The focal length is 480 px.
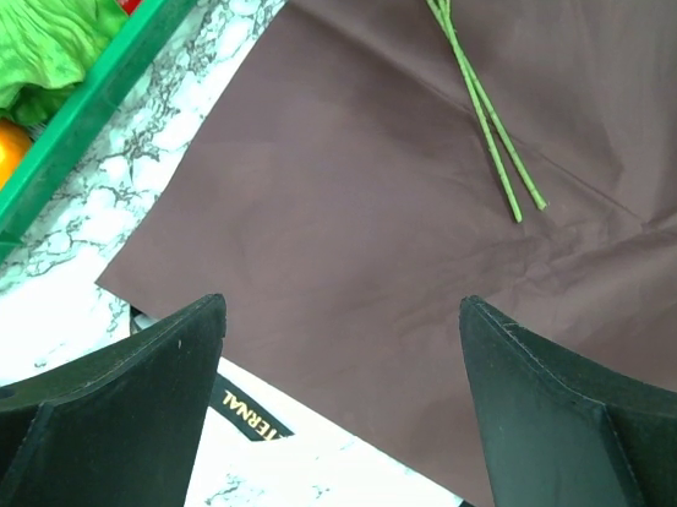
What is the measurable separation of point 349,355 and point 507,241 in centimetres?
15.9

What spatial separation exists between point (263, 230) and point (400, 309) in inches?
4.97

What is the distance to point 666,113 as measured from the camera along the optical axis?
39.7 centimetres

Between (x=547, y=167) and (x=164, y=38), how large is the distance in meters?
0.330

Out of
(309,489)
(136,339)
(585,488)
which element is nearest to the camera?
(585,488)

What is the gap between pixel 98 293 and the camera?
0.381 metres

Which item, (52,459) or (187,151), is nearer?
(52,459)

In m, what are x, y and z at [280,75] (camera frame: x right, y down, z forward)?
(-0.047, -0.145, 0.389)

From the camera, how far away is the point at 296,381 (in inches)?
15.02

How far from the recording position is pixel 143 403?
9.8cm

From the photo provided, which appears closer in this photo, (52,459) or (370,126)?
(52,459)

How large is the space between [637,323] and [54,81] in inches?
18.36

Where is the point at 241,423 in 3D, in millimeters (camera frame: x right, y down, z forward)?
(-75, 132, 380)

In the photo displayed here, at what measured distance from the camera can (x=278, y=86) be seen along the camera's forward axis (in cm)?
38.9

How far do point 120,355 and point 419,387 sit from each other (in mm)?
318

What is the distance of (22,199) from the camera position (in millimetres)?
336

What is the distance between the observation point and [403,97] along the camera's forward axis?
0.391 metres

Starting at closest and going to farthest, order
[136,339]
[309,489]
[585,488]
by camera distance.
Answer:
1. [585,488]
2. [136,339]
3. [309,489]

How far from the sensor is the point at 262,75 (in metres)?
0.389

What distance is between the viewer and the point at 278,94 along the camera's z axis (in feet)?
1.275

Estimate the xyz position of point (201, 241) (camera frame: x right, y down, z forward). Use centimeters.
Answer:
(-10.8, -0.9, 38.3)

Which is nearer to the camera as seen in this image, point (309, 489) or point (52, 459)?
point (52, 459)

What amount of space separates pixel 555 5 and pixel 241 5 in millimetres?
266
